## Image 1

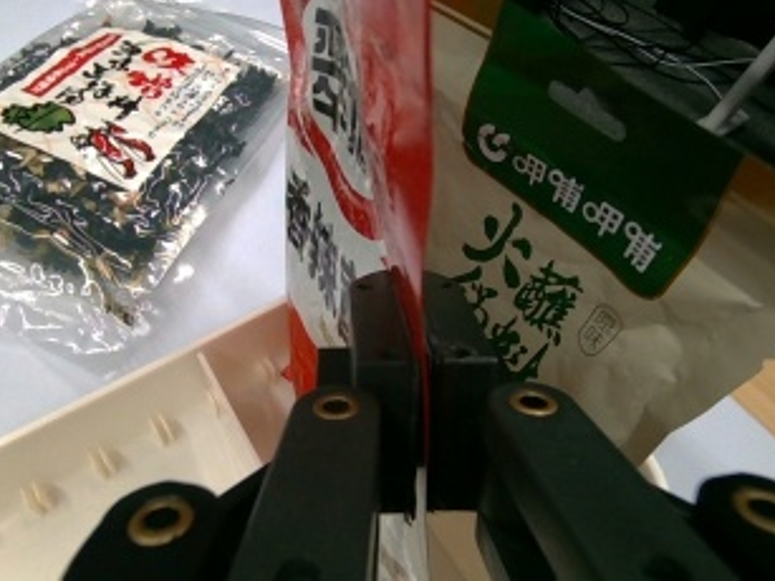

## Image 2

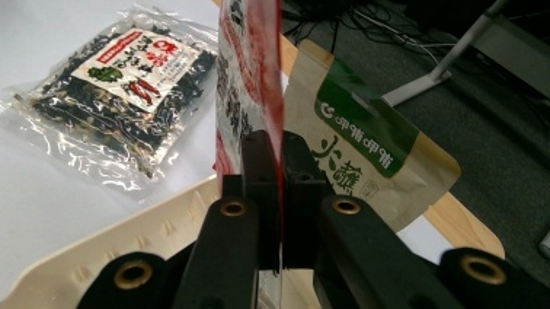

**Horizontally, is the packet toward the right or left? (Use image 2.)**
right

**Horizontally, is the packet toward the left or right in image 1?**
left

